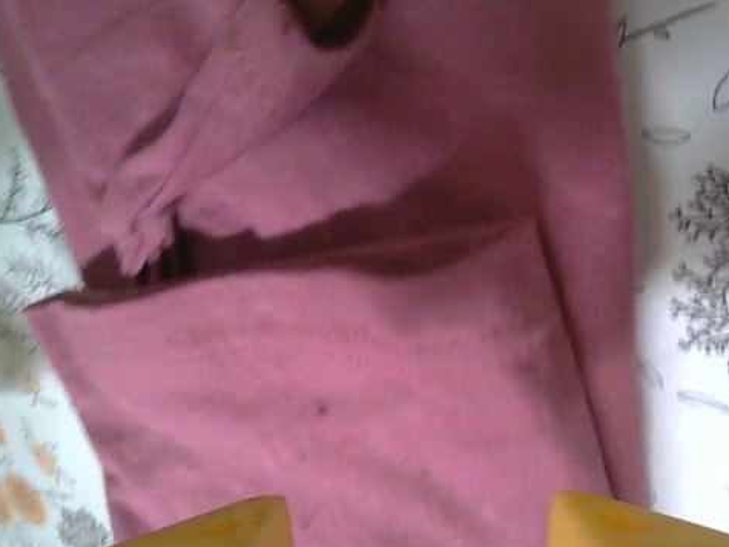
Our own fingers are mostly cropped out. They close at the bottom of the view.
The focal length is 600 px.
The in-plane displacement between the gripper axis and the shirt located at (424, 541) amounts to zero centimetres to the right and four centimetres down.
The forward offset of the shirt from the gripper's fingertips along the tool axis is four centimetres.
